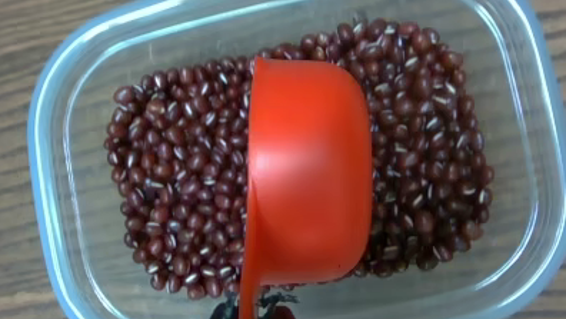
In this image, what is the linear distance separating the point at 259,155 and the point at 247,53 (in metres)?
0.089

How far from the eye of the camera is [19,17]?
225mm

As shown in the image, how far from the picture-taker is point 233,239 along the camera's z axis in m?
0.176

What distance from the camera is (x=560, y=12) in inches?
7.89

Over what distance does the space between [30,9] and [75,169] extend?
0.395 ft

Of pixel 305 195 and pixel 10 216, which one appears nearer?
pixel 305 195

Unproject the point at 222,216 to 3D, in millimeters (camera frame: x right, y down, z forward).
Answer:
(-23, 22, 175)

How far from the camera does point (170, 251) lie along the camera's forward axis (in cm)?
17.7

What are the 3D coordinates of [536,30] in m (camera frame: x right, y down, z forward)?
(0.070, -0.035, 0.130)

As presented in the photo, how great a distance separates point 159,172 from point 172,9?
6.2 cm

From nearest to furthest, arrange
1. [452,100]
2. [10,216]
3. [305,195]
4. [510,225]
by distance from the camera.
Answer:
[305,195], [452,100], [510,225], [10,216]

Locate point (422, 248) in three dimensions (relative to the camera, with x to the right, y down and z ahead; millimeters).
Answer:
(49, 31, 166)

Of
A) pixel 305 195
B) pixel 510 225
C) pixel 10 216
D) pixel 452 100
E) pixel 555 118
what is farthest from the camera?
pixel 10 216

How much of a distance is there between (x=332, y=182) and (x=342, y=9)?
97 millimetres

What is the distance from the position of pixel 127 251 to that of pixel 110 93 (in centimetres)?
8.2

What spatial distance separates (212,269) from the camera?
6.94 inches

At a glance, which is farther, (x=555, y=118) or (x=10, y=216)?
(x=10, y=216)

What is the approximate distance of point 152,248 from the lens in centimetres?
17.3

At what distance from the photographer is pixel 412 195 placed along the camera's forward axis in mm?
167

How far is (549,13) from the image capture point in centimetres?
20.1

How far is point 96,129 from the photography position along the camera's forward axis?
0.165 metres

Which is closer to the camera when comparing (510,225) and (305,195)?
(305,195)

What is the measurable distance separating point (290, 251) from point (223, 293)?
10.1cm
